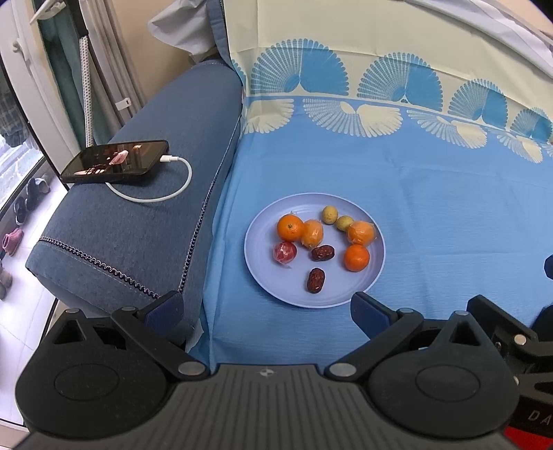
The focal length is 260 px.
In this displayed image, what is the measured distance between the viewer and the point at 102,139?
72.0 centimetres

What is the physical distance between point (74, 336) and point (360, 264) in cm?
33.0

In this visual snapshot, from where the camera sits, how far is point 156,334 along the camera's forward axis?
0.07 metres

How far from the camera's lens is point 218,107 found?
483 mm

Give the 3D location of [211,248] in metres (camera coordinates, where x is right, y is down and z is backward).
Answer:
(-0.086, 0.026, -0.381)

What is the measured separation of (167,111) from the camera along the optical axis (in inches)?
16.17

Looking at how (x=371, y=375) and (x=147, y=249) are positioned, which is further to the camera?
(x=147, y=249)

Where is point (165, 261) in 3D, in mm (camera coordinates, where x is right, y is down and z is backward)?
(-122, 36, -286)

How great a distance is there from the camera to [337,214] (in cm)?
39.8

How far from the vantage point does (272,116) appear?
0.65 meters

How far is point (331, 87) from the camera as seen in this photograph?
2.020 feet

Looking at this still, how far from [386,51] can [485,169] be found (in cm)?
40.7

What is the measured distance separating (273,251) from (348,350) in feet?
0.55

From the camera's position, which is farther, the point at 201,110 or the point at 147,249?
the point at 201,110

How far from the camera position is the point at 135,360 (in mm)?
58

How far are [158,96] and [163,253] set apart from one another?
1.292 ft

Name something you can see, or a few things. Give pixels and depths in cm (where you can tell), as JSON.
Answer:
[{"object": "dark blue sofa armrest", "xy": [138, 225], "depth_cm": 26.2}, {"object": "white charging cable", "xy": [168, 159]}, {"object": "black phone", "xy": [116, 161], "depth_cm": 28.6}, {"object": "wrapped red fruit", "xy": [285, 253], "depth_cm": 34.9}, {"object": "pale blue plate", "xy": [263, 277], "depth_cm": 34.7}]

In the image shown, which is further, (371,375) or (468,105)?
(468,105)
